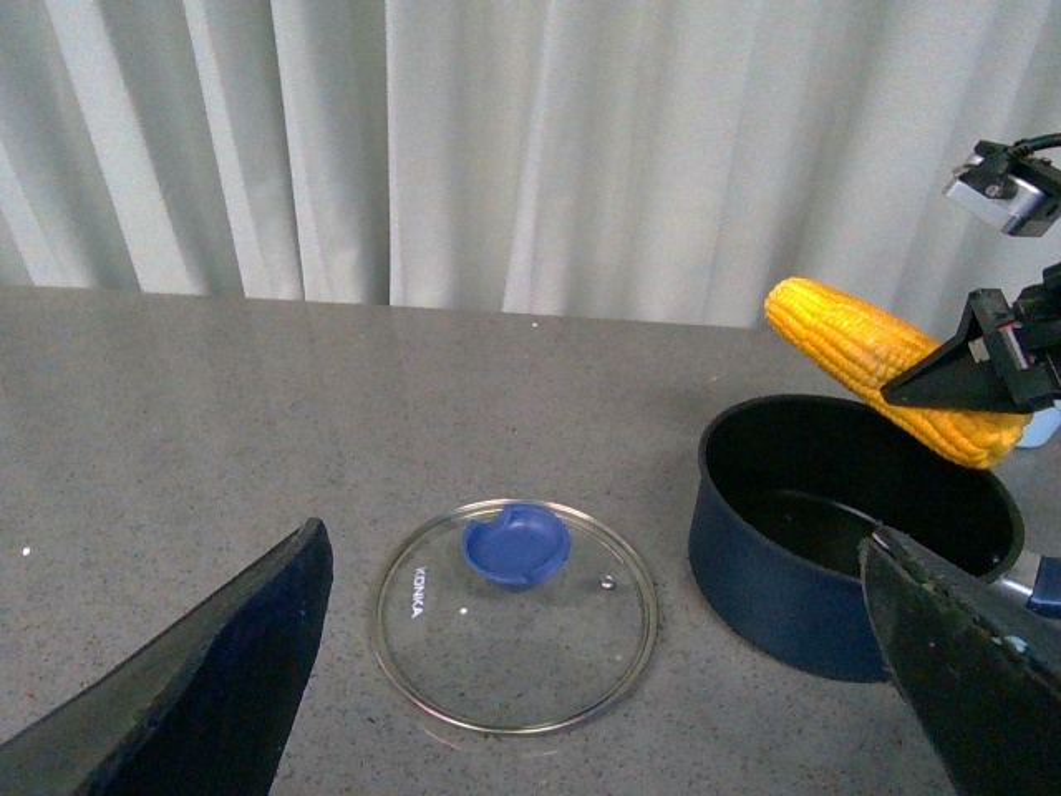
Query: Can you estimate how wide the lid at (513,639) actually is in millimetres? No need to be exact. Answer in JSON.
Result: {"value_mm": 165}
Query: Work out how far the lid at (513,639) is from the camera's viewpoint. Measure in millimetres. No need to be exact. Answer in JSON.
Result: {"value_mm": 371}
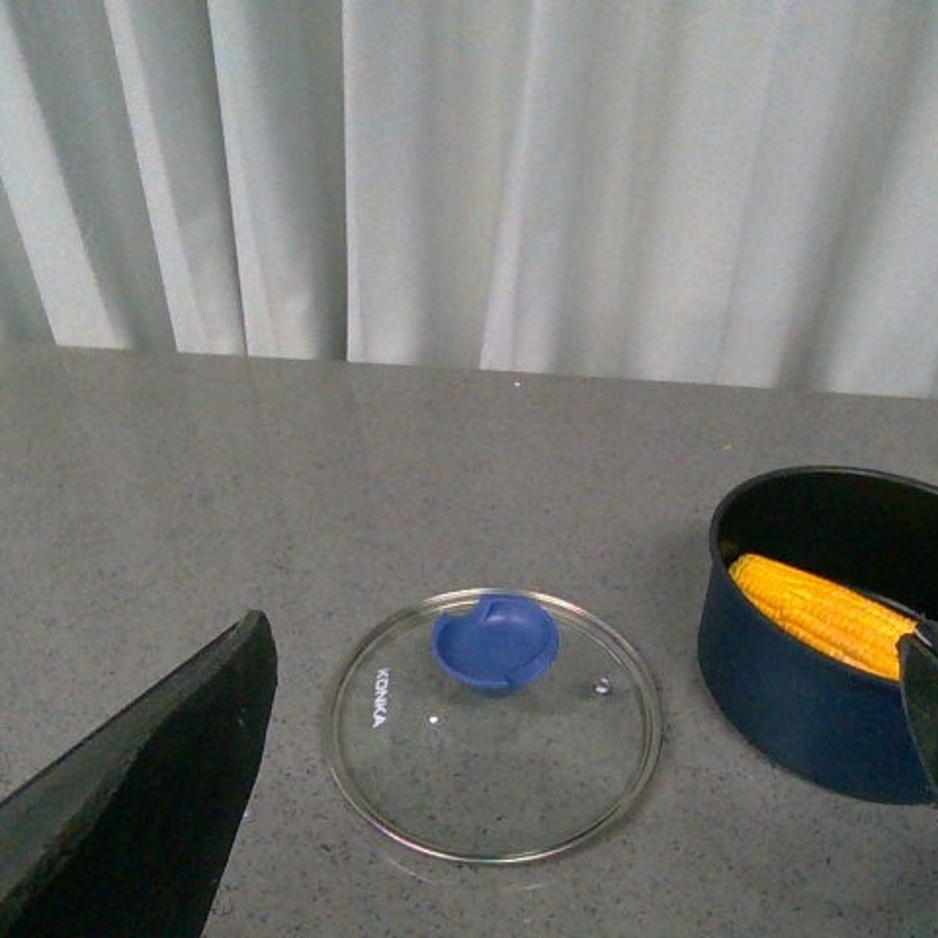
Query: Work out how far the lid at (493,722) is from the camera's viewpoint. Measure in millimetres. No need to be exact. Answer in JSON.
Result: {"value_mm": 388}
